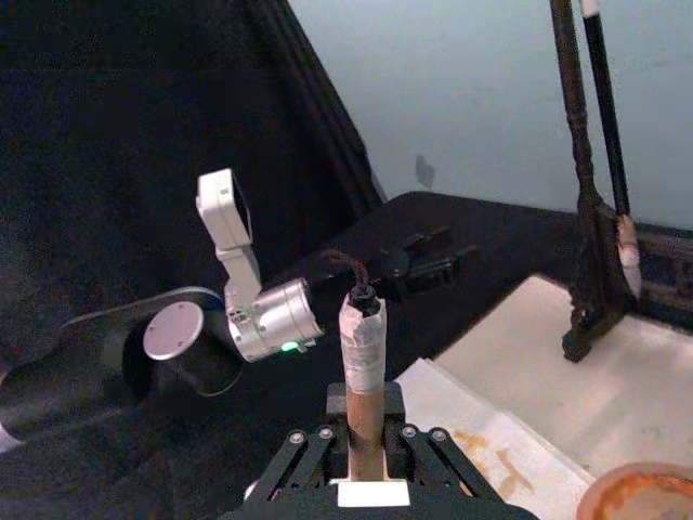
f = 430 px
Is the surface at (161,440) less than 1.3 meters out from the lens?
yes
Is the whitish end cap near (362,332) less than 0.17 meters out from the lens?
yes
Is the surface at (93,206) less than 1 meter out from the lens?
yes
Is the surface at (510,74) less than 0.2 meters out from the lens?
no
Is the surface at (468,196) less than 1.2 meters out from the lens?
yes
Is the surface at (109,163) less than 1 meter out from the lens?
yes
